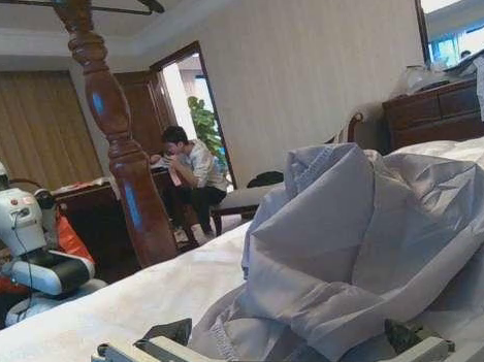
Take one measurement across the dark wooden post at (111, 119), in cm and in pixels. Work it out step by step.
Actual size ≈ 7.1 cm
Edges: (98, 124), (129, 113)
Size in the image = √((129 − 98)² + (124 − 113)²) = 33 px
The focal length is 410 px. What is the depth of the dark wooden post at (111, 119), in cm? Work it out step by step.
Depth = focal length × actual size / size in the image = 410 × 7.1 / 33 = 88.2 cm
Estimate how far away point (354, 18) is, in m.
3.420
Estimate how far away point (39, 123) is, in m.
4.816
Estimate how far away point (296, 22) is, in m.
3.754
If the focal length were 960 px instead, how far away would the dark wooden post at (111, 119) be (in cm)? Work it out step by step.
Depth = focal length × actual size / size in the image = 960 × 7.1 / 33 = 206.5 cm
